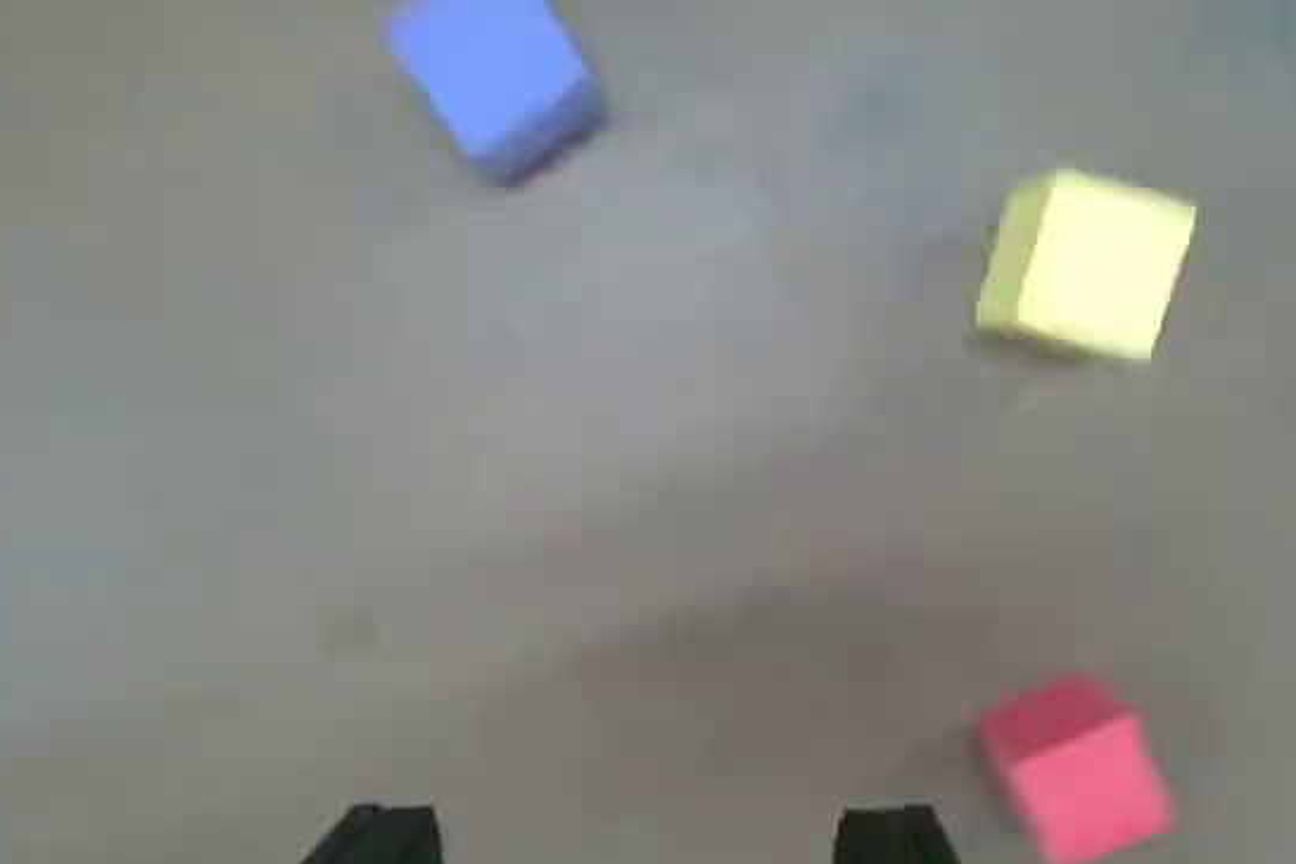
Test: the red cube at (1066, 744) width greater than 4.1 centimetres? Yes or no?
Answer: Yes
